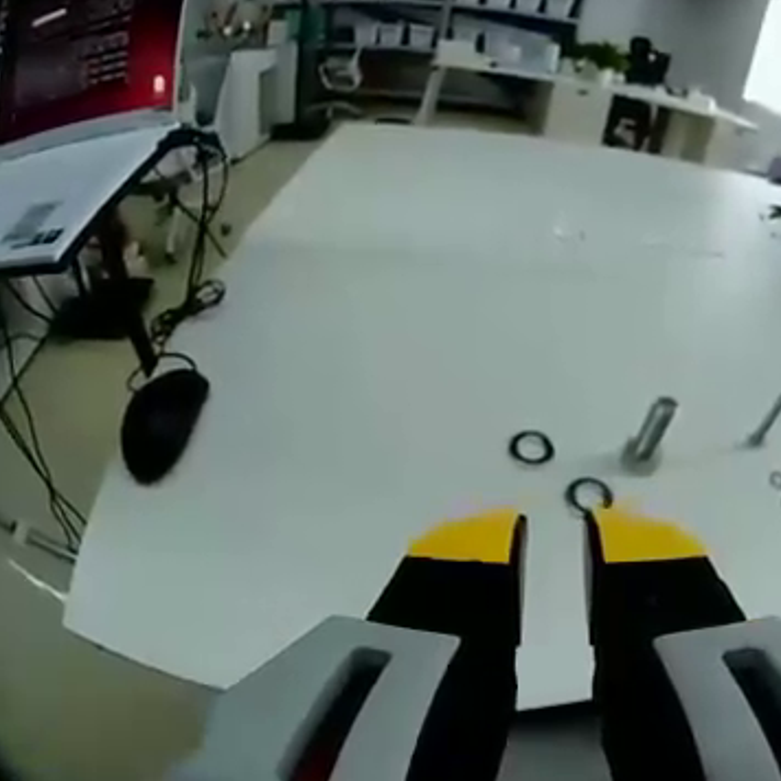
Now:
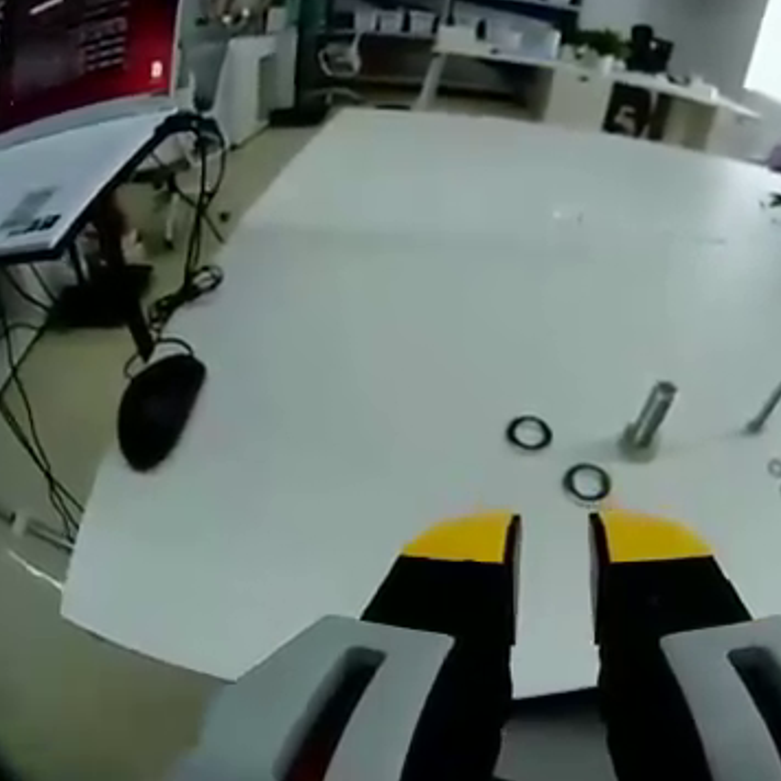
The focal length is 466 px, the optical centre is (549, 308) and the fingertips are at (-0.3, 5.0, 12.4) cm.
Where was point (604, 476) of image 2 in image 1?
[606, 489]
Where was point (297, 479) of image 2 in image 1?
[300, 492]
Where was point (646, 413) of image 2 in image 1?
[647, 427]
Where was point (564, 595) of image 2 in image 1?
[566, 607]
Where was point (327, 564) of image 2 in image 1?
[329, 577]
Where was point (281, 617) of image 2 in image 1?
[286, 627]
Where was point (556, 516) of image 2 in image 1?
[560, 530]
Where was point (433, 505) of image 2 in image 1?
[437, 511]
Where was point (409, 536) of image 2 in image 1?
[414, 536]
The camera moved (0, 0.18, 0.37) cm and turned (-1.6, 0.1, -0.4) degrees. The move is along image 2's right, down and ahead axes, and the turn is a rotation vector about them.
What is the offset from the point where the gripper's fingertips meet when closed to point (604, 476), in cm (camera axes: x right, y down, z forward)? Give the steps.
Same point in image 1: (606, 489)
Lens distortion: small
With the camera's turn undone = (606, 489) rotated by (1.6, -0.1, 0.4) degrees = (603, 475)
Shift in x = 603 - 604 = -1 px, too small to triangulate
Depth: about 33.7 cm
Right of the camera: about 4.2 cm
Down from the camera: about 12.8 cm
From the fingertips = (right, down, depth) - fingertips = (4.2, 12.8, 33.7) - (-0.3, 5.0, 12.4) = (4.5, 7.8, 21.3) cm
If I closed now, would that point be between the fingertips? no
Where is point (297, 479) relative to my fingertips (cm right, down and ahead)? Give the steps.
Same point in image 1: (300, 492)
Lens distortion: too large to triangulate
Depth: about 27.8 cm
Right of the camera: about -17.8 cm
Down from the camera: about 12.1 cm
From the fingertips = (right, down, depth) - fingertips = (-17.8, 12.1, 27.8) - (-0.3, 5.0, 12.4) = (-17.5, 7.1, 15.4) cm
If I closed now, would that point be between the fingertips? no
